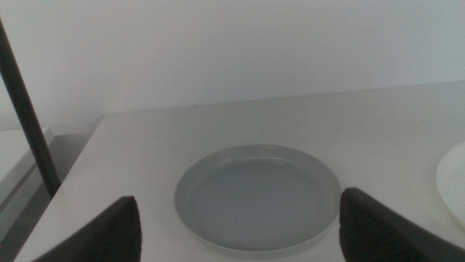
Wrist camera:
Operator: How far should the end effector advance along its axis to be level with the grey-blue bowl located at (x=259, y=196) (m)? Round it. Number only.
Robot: 0.23
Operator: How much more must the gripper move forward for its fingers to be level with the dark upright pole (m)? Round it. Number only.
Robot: 0.28
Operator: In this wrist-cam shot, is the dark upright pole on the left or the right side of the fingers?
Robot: left
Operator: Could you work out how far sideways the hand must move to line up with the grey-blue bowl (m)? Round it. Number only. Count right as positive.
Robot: 0.03
